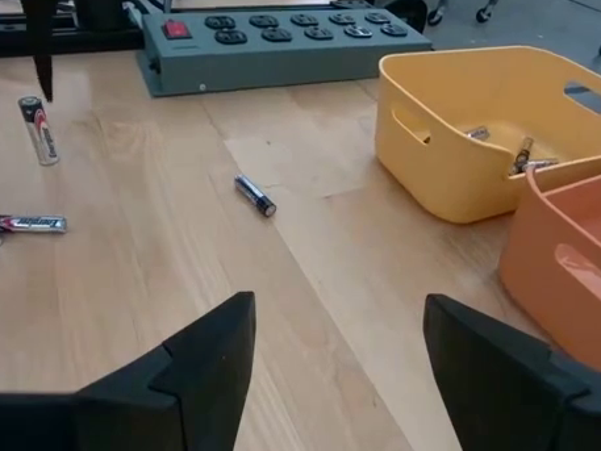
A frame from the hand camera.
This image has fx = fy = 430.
### I'd like to know which is nearer the camera: the surface at (593, 32) or the surface at (220, 246).
surface at (220, 246)

### How far off is the surface at (283, 261) from whoever took this picture, in centimeters? Just the number.
27.6

### does the surface at (124, 80) sit closer to the lens than the surface at (70, 282) does
nope

### Nearer to camera: the surface at (409, 295), or the surface at (333, 21)?
surface at (409, 295)

